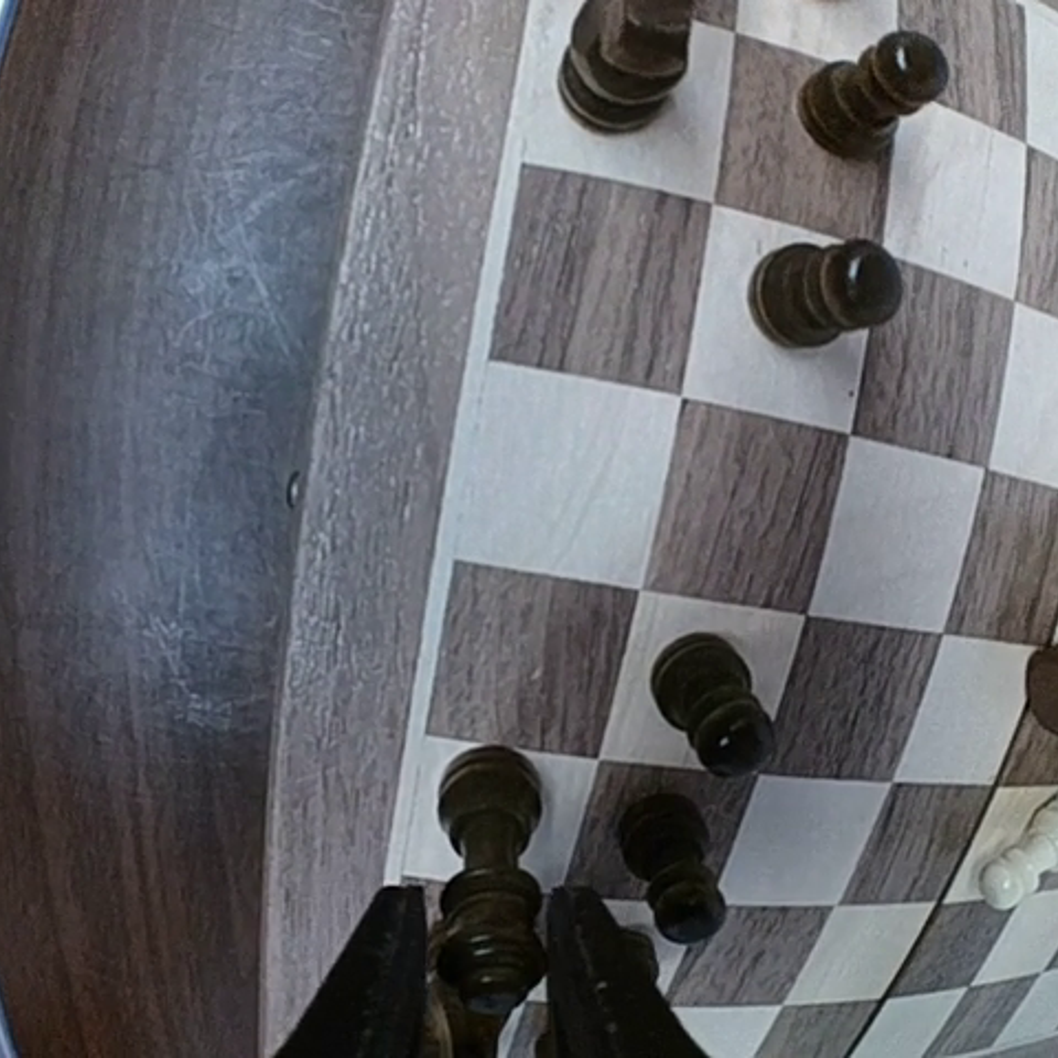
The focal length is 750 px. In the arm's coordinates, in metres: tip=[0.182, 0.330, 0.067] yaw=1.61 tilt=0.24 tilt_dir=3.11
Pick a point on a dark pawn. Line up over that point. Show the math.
Dark pawn: pixel (851, 100)
Spot straight below the gripper: (484, 869)
Offset right in the picture: about 0.056 m
Offset up in the picture: about 0.114 m
Picture right, in the arm's axes = (cos(yaw), sin(yaw)) = (cos(1.61), sin(1.61)) = (-0.039, 0.999)
Picture up, in the arm's axes = (-sin(yaw), cos(yaw)) = (-0.999, -0.039)
Move = offset right * picture right + offset up * picture up = 0.056 * (-0.039, 0.999) + 0.114 * (-0.999, -0.039) = (-0.116, 0.051) m
Target = tip + move = (0.182, 0.330) + (-0.116, 0.051) = (0.066, 0.381) m
Distance to move = sqrt((-0.116)^2 + 0.051^2) = 0.127 m
Lined up before moving (within 0.02 m)? 0.127 >= 0.02, so no
